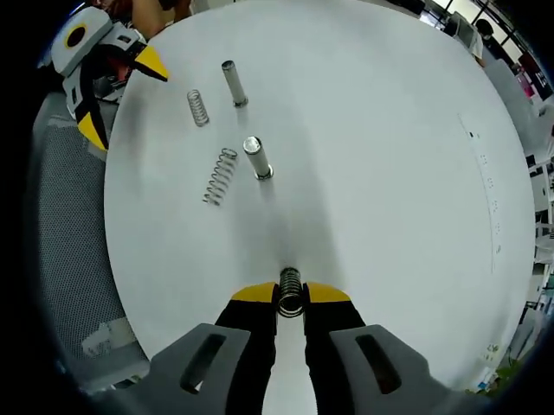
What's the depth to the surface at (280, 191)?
15.9 centimetres.

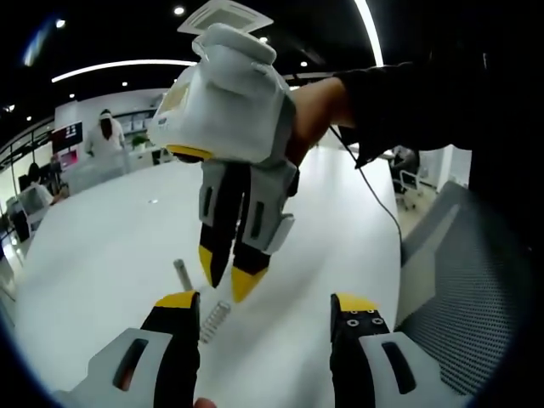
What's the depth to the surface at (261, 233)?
12.5 centimetres.

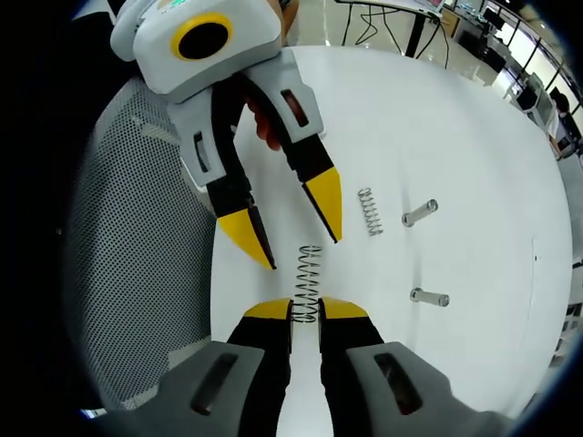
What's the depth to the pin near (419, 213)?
16.4 centimetres.

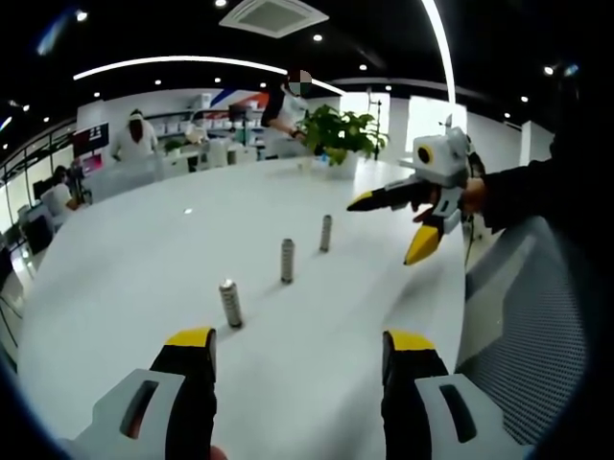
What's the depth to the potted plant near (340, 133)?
72.3 centimetres.

